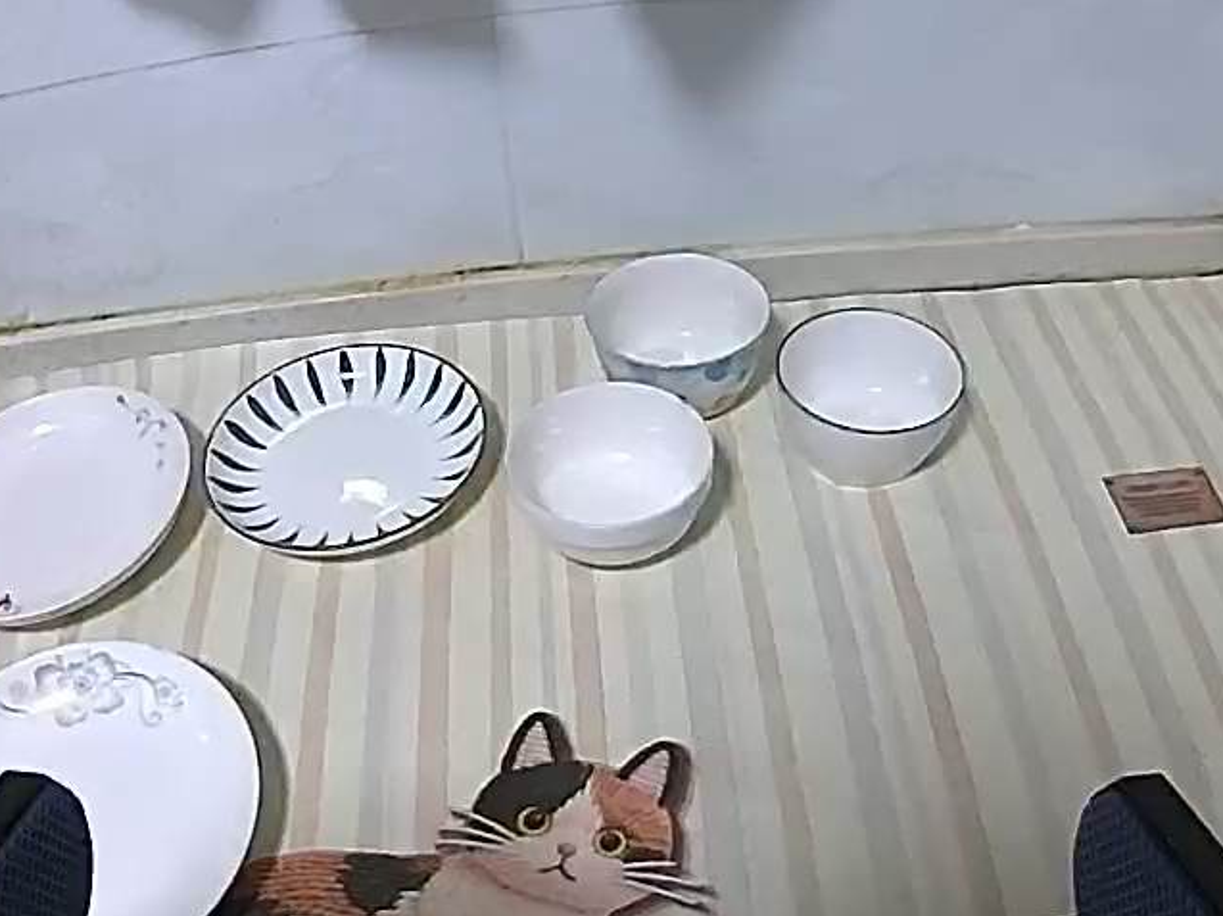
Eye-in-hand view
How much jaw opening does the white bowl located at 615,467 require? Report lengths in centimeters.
11.9 cm.
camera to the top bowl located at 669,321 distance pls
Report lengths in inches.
29.7 in.
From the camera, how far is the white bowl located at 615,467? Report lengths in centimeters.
70.8 cm.
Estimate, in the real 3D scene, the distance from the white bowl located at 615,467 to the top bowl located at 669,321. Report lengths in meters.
0.109 m.
